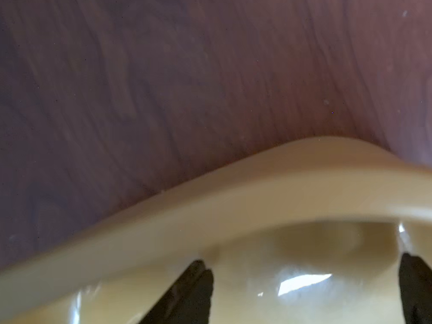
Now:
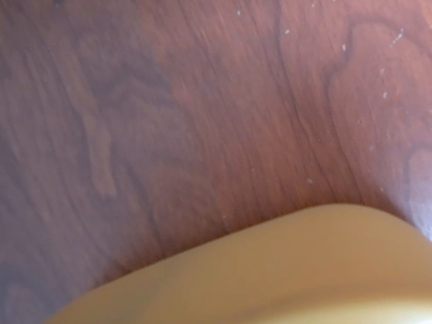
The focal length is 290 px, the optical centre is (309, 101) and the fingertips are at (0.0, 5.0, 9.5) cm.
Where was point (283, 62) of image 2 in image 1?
out of view
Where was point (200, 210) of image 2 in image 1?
[219, 131]
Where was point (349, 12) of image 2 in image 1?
out of view
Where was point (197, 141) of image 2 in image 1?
[214, 61]
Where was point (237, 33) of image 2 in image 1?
out of view
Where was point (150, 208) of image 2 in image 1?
[169, 129]
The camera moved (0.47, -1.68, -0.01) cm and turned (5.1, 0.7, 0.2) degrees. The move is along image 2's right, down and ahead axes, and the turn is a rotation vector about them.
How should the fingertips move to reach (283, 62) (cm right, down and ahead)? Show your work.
Match in image 1: out of view, so can't triangulate
Depth by eye ≈ 9.9 cm
Right of the camera = (x − centre x) × depth ÷ focal length = (283 − 309) × 9.9 ÷ 290 = -0.9 cm
Down from the camera = (y − centre y) × depth ÷ focal length = (62 − 101) × 9.9 ÷ 290 = -1.3 cm
Offset = (right, down, depth) − fingertips = (-0.9, -1.3, 9.9) − (0.0, 5.0, 9.5) = (-0.9, -6.3, 0.4) cm
Between the fingers? no
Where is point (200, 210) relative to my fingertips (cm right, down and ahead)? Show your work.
Match in image 1: (219, 131)
Lens distortion: small, but non-square pixels can throw off triangulation
Depth by eye ≈ 10.1 cm
Right of the camera ≈ -3.8 cm
Down from the camera ≈ 3.5 cm
Offset = (right, down, depth) − fingertips = (-3.8, 3.5, 10.1) − (0.0, 5.0, 9.5) = (-3.8, -1.5, 0.6) cm
Between the fingers? maybe
